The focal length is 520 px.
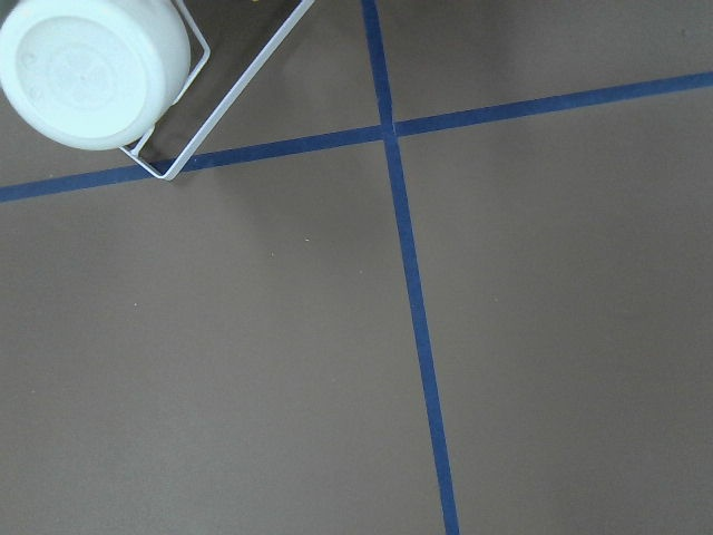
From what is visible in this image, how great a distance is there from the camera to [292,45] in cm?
34.2

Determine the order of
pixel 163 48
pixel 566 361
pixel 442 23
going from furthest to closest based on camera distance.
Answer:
1. pixel 566 361
2. pixel 442 23
3. pixel 163 48

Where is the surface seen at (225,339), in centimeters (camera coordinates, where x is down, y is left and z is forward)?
(4.8, 9.1, 36.0)

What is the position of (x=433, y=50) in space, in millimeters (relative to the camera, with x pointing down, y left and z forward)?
(-146, -51, 343)

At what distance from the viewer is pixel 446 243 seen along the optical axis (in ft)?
1.17

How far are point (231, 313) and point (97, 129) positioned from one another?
182 millimetres

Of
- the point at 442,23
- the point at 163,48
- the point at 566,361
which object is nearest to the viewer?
the point at 163,48

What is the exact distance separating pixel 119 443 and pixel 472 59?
359 millimetres

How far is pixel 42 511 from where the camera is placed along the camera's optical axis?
37.0cm

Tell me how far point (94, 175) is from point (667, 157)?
388 millimetres

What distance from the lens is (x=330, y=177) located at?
1.149 ft

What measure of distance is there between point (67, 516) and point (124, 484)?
0.05 metres

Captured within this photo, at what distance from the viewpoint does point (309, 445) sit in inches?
14.46

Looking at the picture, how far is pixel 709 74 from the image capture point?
1.136 ft

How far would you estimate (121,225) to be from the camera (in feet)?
1.15

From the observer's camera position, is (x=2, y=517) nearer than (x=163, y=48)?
No

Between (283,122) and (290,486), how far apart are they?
0.835 feet

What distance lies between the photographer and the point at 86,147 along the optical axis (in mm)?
202

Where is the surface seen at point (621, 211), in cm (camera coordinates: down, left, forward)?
(-4.1, -18.0, 35.4)

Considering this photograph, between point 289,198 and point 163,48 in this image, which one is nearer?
point 163,48

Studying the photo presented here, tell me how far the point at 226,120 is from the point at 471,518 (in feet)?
1.07

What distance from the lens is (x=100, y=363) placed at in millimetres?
360
